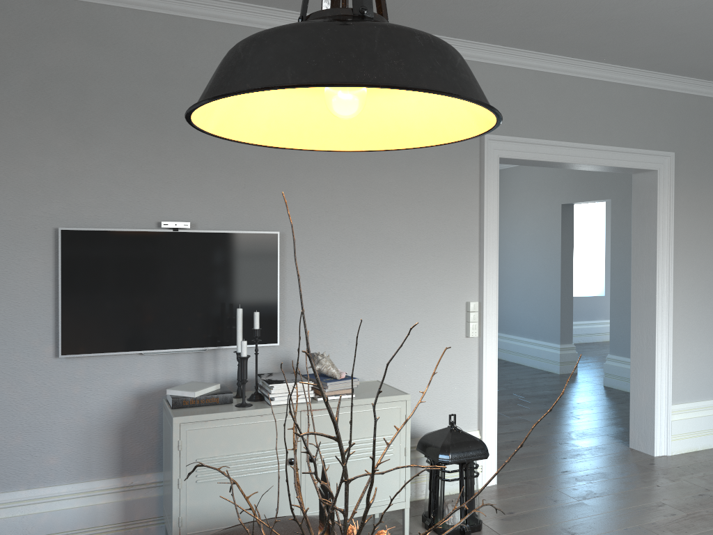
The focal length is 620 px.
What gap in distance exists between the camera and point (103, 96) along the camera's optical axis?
2.98 meters

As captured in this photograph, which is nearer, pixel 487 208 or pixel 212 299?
pixel 212 299

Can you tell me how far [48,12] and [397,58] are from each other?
8.89ft

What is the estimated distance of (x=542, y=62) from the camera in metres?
3.98

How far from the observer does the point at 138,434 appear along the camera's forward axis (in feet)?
10.1

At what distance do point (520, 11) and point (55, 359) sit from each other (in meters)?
2.92

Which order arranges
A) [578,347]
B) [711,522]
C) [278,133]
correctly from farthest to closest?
[578,347], [711,522], [278,133]

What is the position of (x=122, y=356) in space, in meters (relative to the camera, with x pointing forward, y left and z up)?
(3.03, 1.15, -0.46)

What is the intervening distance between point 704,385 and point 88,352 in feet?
14.2

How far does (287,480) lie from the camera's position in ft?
3.15

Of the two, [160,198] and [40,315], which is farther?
[160,198]

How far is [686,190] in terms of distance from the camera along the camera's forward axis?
458 centimetres

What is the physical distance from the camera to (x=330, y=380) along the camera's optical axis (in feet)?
9.81

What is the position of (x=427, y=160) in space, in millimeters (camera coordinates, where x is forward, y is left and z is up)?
(3695, -423, 616)

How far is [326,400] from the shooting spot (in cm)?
97

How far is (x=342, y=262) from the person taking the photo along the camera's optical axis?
3.49 metres

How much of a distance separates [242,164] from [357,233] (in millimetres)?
747

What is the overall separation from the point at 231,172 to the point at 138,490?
1660mm

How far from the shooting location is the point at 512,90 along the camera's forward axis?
393 centimetres

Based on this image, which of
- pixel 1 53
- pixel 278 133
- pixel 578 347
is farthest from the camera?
pixel 578 347

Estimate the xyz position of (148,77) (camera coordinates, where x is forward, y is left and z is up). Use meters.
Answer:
(3.06, 1.03, 0.92)

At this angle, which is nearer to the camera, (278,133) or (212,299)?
(278,133)

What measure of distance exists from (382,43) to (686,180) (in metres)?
4.48
